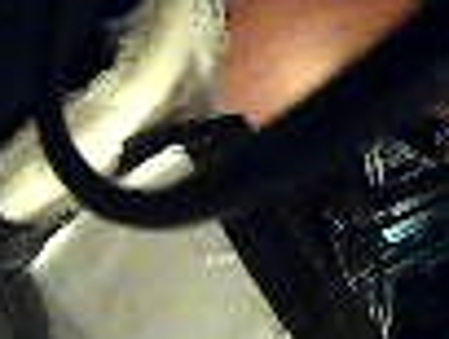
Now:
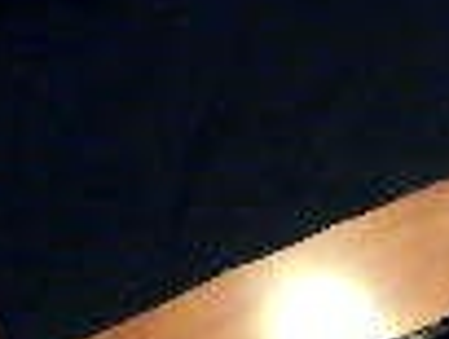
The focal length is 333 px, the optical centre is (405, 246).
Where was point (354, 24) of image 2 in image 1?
out of view
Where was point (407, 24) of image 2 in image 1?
out of view
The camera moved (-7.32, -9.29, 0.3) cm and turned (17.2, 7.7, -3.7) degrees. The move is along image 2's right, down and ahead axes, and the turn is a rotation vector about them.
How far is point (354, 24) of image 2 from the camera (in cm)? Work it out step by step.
Match in image 1: out of view, so can't triangulate
Depth by eye: about 15.0 cm
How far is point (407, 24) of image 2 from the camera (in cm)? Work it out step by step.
Match in image 1: out of view, so can't triangulate
Depth by eye: about 16.6 cm
